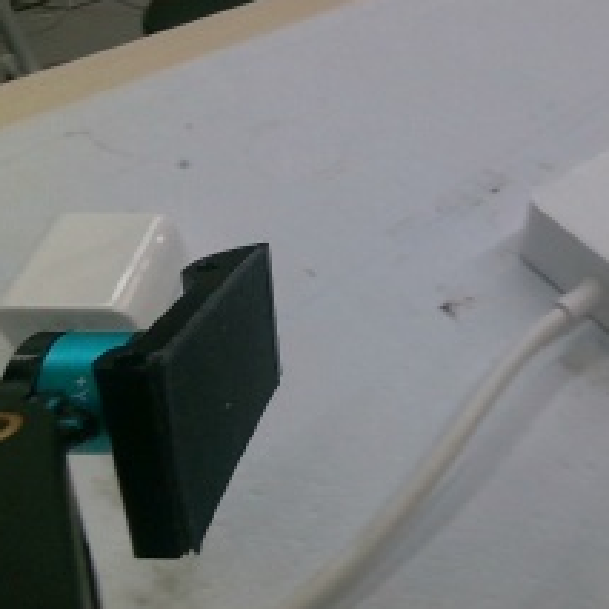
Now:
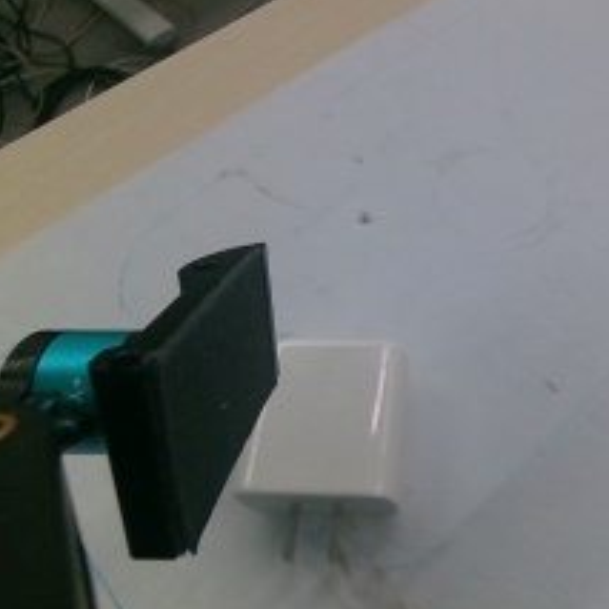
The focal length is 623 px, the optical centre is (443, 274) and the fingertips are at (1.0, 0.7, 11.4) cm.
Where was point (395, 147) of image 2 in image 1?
[224, 119]
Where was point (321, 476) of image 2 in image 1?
[68, 296]
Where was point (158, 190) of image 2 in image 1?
[9, 144]
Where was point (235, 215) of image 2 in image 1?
[72, 161]
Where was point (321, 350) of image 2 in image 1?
[98, 222]
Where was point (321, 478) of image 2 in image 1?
[67, 298]
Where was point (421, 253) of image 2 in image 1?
[225, 186]
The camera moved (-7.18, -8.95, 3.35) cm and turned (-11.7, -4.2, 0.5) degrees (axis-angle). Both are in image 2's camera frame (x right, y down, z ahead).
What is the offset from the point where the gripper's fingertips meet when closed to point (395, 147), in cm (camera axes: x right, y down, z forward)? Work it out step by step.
Same point in image 1: (224, 119)
Lens distortion: small
Corrected for the turn = (224, 119) rotated by (11.7, 4.2, -0.5) degrees = (258, -18)
Parallax in y = -18 − 147 = -165 px
Pixels from centre = -18 − 274 = -292 px
Depth = (focal length × move down − pixels from centre × move ahead) / parallax = (623 × (-8.95) − (-292) × 3.35) / (-165) = (-5575.85 − (-978.2)) / (-165) = -4597.65 / (-165) = 27.9 cm
Right of the camera = (x − centre x) × depth / focal length = (395 − 443) × 27.9 / 623 = -2.1 cm
Down from the camera = (y − centre y) × depth / focal length = (147 − 274) × 27.9 / 623 = -5.7 cm
From the fingertips = (right, down, depth) − fingertips = (-2.1, -5.7, 27.9) − (1.0, 0.7, 11.4) = (-3.1, -6.4, 16.5) cm
Between the fingers? no
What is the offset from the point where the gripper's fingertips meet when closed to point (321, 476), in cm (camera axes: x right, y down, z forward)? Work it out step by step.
Same point in image 1: (68, 296)
Lens distortion: small
Corrected for the turn = (68, 296) rotated by (11.7, 4.2, -0.5) degrees = (123, 172)
Parallax in y = 172 − 476 = -304 px
Pixels from centre = 172 − 274 = -102 px
Depth = (focal length × move down − pixels from centre × move ahead) / parallax = (623 × (-8.95) − (-102) × 3.35) / (-304) = (-5575.85 − (-341.7)) / (-304) = -5234.15 / (-304) = 17.2 cm
Right of the camera = (x − centre x) × depth / focal length = (321 − 443) × 17.2 / 623 = -3.4 cm
Down from the camera = (y − centre y) × depth / focal length = (476 − 274) × 17.2 / 623 = 5.6 cm
From the fingertips = (right, down, depth) − fingertips = (-3.4, 5.6, 17.2) − (1.0, 0.7, 11.4) = (-4.4, 4.9, 5.8) cm
Between the fingers? no
